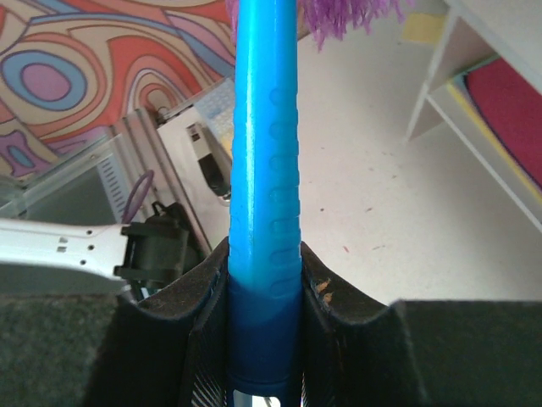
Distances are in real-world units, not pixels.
Measured point to point, the spot at pixel 259,99 and the spot at pixel 137,150 are 0.573 meters apart.
Taking depth into account, the spot at pixel 46,234 and the spot at pixel 155,230 are 0.115 meters apart.
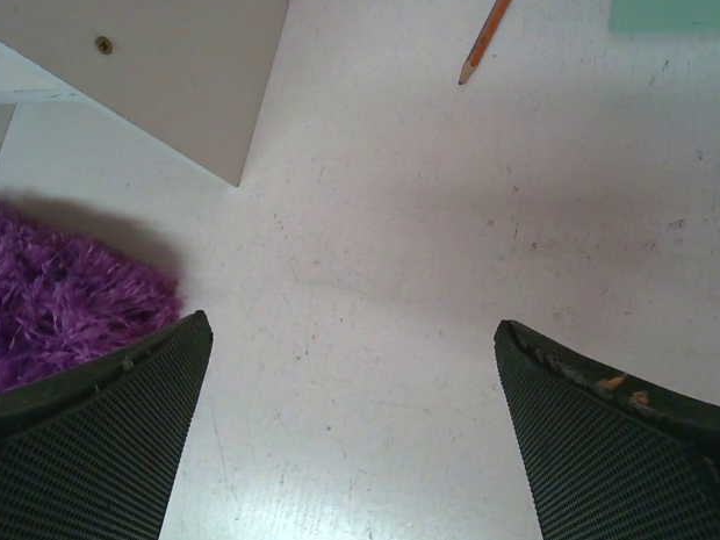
Measured point to point, the spot at pixel 130,116 and the spot at pixel 164,242 are 0.119 meters apart.
Taking depth into account, the spot at pixel 18,151 and the spot at pixel 389,64 are 0.387 meters apart.
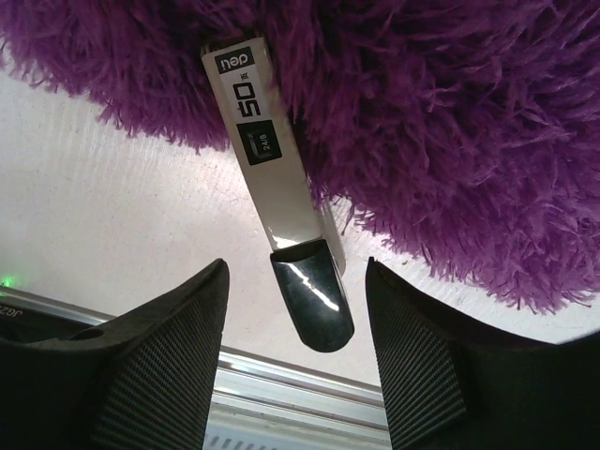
Measured point to point, the spot at pixel 566,69 and the spot at pixel 409,128 are 0.046 meters apart.
Taking depth into account, the spot at pixel 263,408 and the spot at pixel 247,114 are 0.255 meters apart.
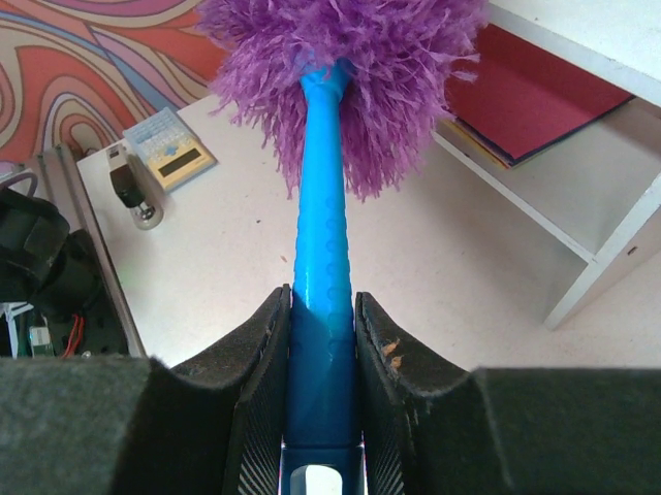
Measured point to point, the spot at pixel 120,352 and the spot at pixel 257,425 are 0.415 meters apart.
Taking depth into account, the spot at pixel 63,155 and the spot at pixel 381,127 are 0.631 meters apart.
